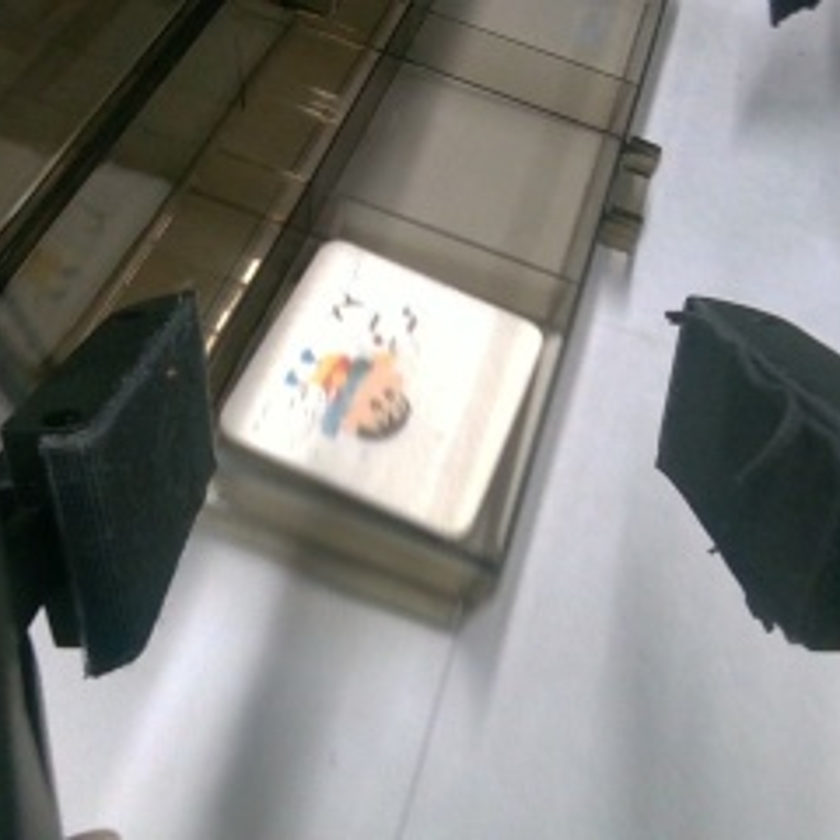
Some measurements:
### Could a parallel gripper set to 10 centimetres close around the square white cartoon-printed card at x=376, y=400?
Yes.

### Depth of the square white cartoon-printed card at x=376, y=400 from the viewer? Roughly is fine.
The camera is 17 centimetres from the square white cartoon-printed card at x=376, y=400.

